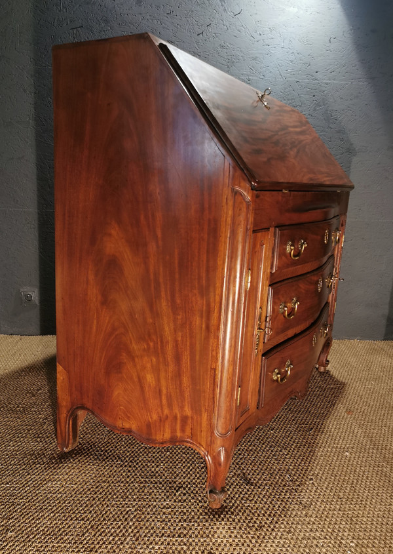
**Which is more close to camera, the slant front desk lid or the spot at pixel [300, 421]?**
slant front desk lid

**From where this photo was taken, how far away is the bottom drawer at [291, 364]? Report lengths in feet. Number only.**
6.2

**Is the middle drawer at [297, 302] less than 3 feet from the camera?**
no

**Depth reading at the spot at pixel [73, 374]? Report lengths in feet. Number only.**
5.8

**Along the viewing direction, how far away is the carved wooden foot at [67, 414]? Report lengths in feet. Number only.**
5.9

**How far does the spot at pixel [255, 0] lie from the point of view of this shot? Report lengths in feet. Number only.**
8.1

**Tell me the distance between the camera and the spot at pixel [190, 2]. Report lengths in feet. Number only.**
8.1

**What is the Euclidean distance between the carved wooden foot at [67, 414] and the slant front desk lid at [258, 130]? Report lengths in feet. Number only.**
3.3

